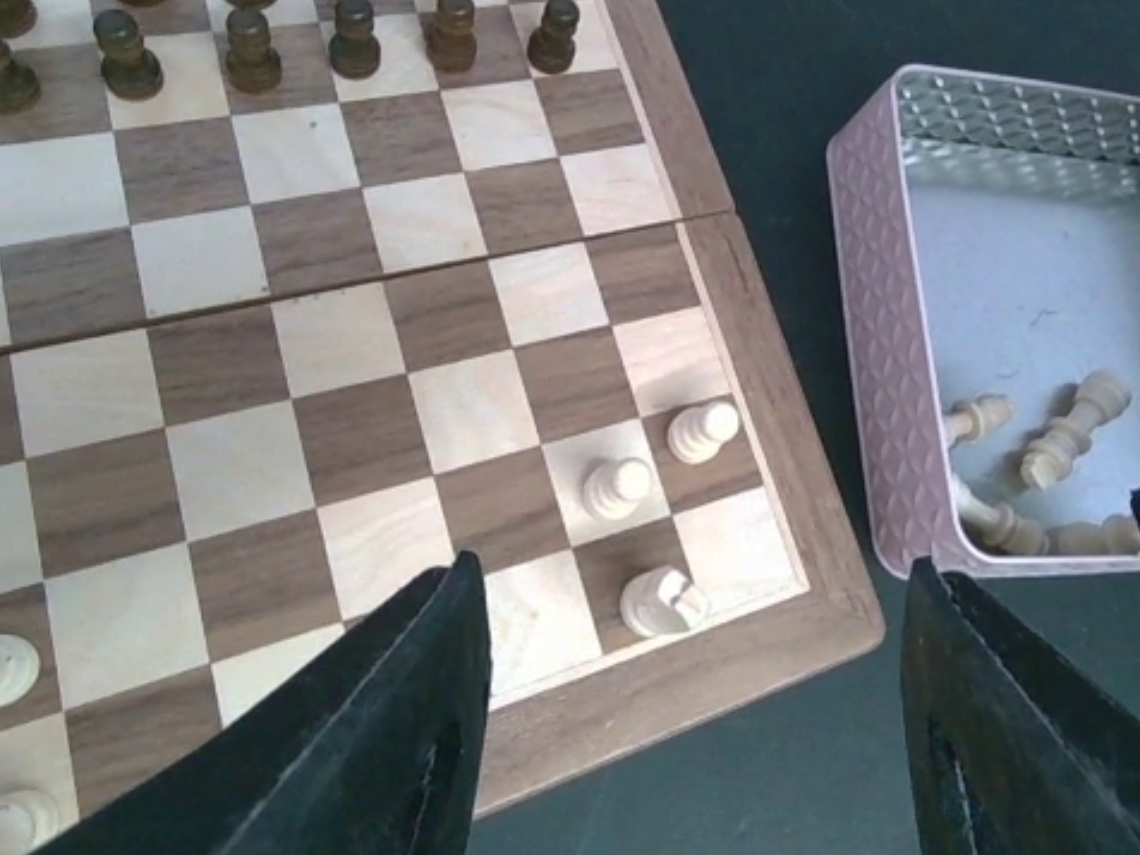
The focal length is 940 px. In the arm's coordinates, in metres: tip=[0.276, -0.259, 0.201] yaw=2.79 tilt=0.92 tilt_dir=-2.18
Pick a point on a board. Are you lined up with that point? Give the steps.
Board: pixel (176, 492)
Going straight down, the gripper lands at: (494, 679)
Error right in the picture ≈ -0.084 m
Error up in the picture ≈ 0.041 m
Picture right, in the arm's axes = (cos(yaw), sin(yaw)) = (cos(2.79), sin(2.79)) = (-0.939, 0.344)
Picture up, in the arm's axes = (-sin(yaw), cos(yaw)) = (-0.344, -0.939)
Move = error right · picture right + error up · picture up = -0.084 · (-0.939, 0.344) + 0.041 · (-0.344, -0.939) = (0.065, -0.067) m
New position = tip + move = (0.276, -0.259) + (0.065, -0.067) = (0.341, -0.326) m
Length of the move = √(0.065² + (-0.067)²) = 0.093 m
Lined up (within 0.02 m)? 0.093 ≥ 0.02, so no
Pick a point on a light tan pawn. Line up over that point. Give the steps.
Light tan pawn: pixel (1102, 398)
Going straight down, the gripper lands at: (494, 679)
Error right in the picture ≈ 0.208 m
Error up in the picture ≈ 0.100 m
Picture right, in the arm's axes = (cos(yaw), sin(yaw)) = (cos(2.79), sin(2.79)) = (-0.939, 0.344)
Picture up, in the arm's axes = (-sin(yaw), cos(yaw)) = (-0.344, -0.939)
Move = error right · picture right + error up · picture up = 0.208 · (-0.939, 0.344) + 0.100 · (-0.344, -0.939) = (-0.230, -0.022) m
New position = tip + move = (0.276, -0.259) + (-0.230, -0.022) = (0.046, -0.281) m
Length of the move = √((-0.230)² + (-0.022)²) = 0.231 m
Already lined up (within 0.02 m)? 0.231 ≥ 0.02, so no
